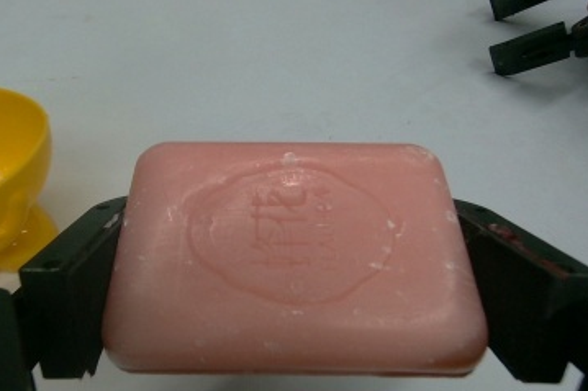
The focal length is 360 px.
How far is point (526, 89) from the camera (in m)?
0.245
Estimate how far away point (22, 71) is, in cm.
22.8
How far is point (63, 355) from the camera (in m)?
0.066
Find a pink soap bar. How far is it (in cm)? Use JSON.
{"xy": [294, 272], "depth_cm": 7.0}
